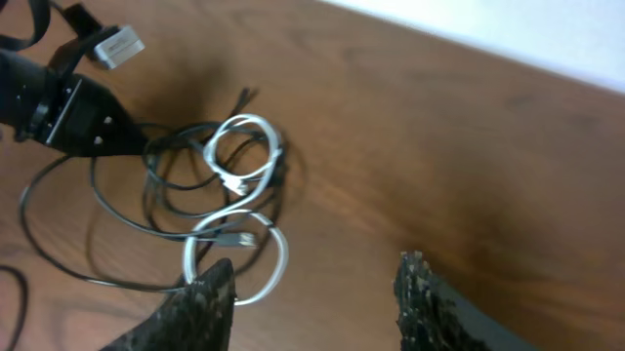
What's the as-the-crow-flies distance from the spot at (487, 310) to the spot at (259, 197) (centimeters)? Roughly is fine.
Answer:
26cm
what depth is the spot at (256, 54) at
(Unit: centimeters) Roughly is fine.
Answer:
48cm
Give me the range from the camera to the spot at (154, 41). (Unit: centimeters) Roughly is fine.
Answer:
49cm
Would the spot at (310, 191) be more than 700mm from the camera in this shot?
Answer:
No
